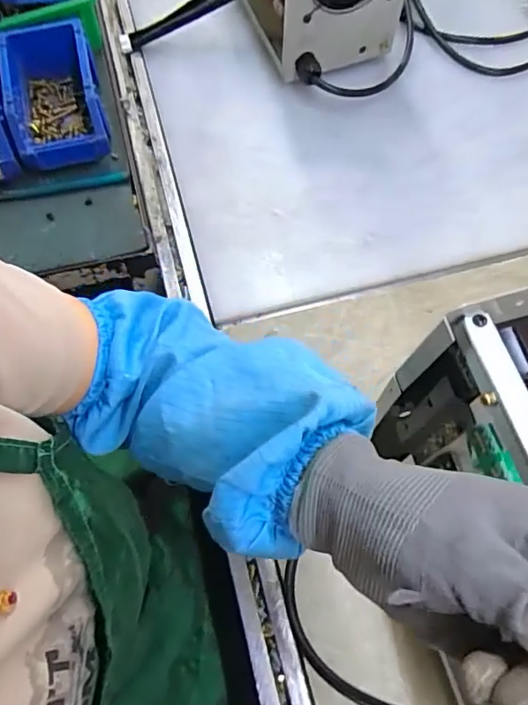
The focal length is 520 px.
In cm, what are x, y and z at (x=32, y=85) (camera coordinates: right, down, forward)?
(-29.3, -33.5, 65.8)

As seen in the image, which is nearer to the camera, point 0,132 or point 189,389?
point 189,389

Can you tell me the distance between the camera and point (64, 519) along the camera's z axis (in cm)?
25.3

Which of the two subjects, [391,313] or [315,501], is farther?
[391,313]

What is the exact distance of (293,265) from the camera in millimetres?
593

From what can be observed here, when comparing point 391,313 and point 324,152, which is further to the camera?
point 324,152

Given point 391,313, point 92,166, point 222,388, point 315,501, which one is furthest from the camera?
point 92,166

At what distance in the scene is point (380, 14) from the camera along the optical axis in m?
0.659

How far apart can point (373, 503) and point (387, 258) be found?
17.28 inches

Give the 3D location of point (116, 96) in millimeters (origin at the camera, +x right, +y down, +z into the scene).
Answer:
(-193, -333, 687)

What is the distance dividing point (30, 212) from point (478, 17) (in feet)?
2.524

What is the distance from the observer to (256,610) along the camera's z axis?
1.446 ft

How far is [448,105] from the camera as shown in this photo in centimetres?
68.8

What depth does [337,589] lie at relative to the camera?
0.458 metres

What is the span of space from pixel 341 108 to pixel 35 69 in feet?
1.271

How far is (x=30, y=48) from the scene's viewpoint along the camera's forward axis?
2.091 feet

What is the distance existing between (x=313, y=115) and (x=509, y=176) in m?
0.248

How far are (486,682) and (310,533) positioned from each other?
0.092m

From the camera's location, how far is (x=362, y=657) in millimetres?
419

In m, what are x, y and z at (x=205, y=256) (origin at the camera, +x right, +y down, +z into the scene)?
(-0.067, -0.107, 0.590)

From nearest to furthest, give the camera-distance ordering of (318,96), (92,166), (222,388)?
(222,388) → (92,166) → (318,96)

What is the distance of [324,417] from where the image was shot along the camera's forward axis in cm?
23.4

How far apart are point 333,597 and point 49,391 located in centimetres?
32.1
